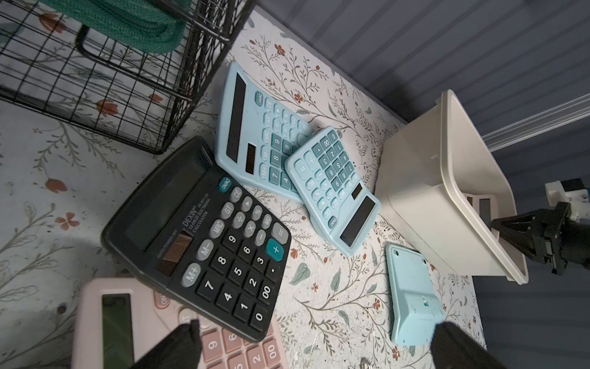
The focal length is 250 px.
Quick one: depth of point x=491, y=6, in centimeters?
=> about 39.6 centimeters
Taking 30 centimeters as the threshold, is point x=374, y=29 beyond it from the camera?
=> yes
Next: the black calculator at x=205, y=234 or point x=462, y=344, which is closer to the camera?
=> point x=462, y=344
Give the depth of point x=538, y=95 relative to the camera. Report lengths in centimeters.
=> about 54.4 centimeters
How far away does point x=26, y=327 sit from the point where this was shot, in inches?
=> about 6.6 inches
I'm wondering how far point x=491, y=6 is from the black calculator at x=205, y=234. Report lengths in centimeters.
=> about 54.2 centimeters
